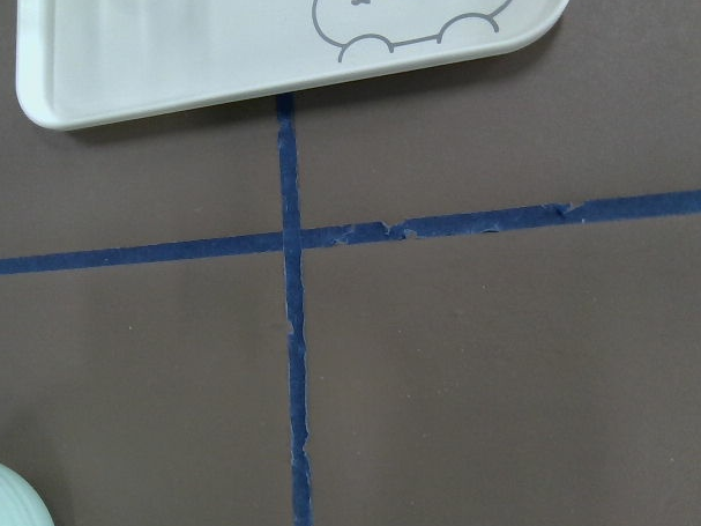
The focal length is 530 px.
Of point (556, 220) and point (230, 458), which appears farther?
point (230, 458)

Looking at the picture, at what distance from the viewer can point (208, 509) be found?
27.7 cm

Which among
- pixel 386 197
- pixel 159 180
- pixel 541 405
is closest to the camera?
pixel 541 405

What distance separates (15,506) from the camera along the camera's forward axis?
0.870 ft

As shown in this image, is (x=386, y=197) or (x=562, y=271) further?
(x=386, y=197)

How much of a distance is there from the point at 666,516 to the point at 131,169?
0.313m

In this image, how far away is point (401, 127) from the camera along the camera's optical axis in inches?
10.31

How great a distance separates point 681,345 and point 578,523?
3.44 inches

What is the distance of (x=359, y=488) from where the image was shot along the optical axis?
25.5 centimetres

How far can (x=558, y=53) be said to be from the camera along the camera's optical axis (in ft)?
0.798

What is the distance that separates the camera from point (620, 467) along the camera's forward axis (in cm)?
22.4

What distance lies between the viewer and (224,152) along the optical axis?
0.949 feet

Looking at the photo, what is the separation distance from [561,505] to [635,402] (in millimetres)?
54

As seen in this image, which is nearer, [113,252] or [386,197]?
[386,197]

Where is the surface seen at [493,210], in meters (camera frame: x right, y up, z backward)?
(0.066, 0.024, -0.247)

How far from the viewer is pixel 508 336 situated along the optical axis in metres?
0.241

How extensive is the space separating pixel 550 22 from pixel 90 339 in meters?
0.289

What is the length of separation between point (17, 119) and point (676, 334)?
0.381 metres

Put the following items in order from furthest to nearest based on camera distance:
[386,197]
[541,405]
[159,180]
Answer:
[159,180], [386,197], [541,405]

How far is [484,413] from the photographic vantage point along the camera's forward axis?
0.792 ft

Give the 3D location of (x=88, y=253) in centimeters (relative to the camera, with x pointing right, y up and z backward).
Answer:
(-15.2, 0.5, -31.1)

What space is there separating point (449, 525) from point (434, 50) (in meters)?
0.222

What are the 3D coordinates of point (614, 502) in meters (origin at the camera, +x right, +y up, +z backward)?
(0.111, -0.101, -0.224)
